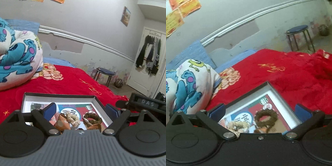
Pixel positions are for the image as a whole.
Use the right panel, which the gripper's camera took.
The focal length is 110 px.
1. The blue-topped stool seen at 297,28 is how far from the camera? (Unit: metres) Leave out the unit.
1.080
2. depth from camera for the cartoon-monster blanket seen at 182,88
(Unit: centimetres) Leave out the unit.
46.6
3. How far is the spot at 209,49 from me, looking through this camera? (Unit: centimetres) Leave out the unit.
116.2
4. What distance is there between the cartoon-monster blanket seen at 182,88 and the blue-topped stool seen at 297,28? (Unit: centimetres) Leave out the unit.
129.7
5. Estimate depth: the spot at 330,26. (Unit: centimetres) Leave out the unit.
179.5
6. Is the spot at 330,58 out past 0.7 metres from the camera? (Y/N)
N
